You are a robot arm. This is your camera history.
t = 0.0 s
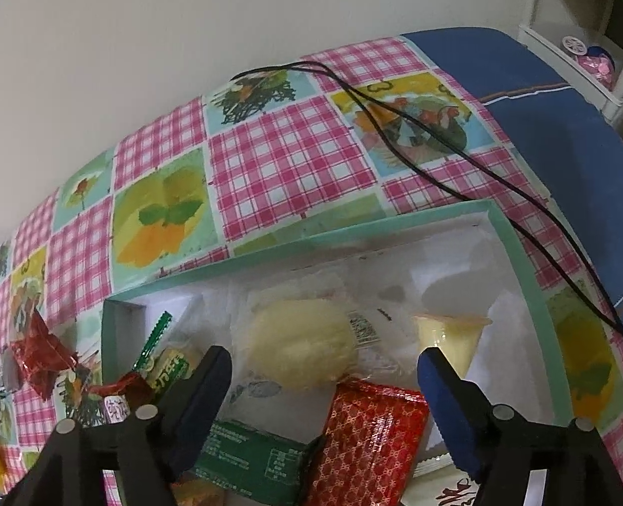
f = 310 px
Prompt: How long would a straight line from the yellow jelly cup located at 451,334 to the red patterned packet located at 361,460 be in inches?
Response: 3.3

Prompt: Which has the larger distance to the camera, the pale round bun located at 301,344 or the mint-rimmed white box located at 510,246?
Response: mint-rimmed white box

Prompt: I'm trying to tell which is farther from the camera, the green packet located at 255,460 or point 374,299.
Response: point 374,299

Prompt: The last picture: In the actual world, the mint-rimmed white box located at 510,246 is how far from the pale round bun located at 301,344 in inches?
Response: 5.5

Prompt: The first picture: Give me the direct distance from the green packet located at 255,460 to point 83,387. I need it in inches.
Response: 7.7

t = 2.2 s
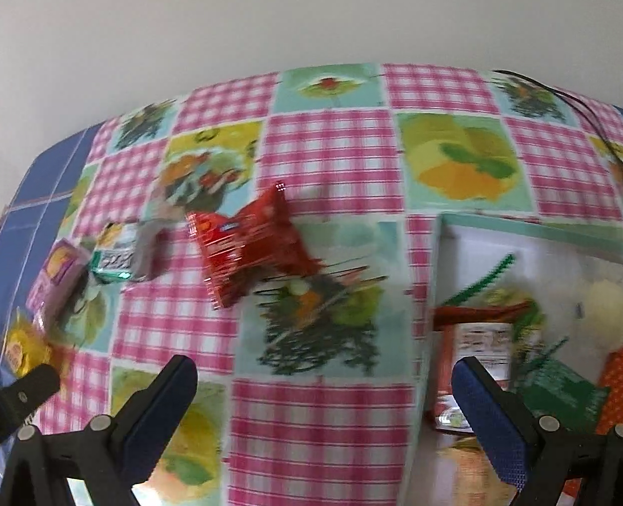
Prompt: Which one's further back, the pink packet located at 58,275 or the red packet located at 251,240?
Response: pink packet

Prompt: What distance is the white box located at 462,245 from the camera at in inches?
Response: 8.2

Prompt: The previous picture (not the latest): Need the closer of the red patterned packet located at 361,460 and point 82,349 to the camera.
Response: red patterned packet located at 361,460

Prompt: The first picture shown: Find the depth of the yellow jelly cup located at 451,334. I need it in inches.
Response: 5.4

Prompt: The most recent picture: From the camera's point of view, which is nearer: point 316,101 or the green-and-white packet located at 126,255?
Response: green-and-white packet located at 126,255

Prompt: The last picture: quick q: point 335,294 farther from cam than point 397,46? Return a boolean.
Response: False

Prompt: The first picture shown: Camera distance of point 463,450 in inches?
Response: 2.4

